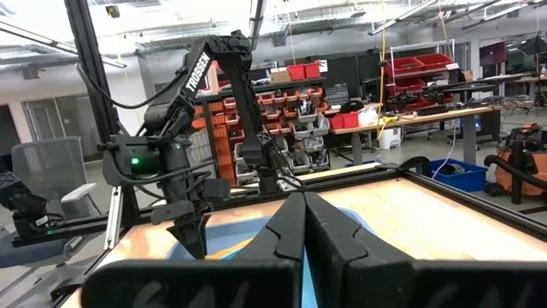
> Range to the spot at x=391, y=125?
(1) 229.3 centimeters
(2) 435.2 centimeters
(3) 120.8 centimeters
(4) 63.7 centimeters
(1) 229.3 centimeters
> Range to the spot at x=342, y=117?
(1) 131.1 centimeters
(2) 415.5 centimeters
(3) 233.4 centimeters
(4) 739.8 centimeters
(3) 233.4 centimeters
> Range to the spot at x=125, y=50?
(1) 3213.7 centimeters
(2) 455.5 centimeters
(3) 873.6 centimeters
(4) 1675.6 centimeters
(2) 455.5 centimeters
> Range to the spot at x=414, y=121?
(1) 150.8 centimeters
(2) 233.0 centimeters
(2) 233.0 centimeters
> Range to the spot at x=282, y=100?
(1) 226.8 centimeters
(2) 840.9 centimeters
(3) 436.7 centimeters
(1) 226.8 centimeters
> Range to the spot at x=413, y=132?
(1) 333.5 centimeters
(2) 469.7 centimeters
(2) 469.7 centimeters
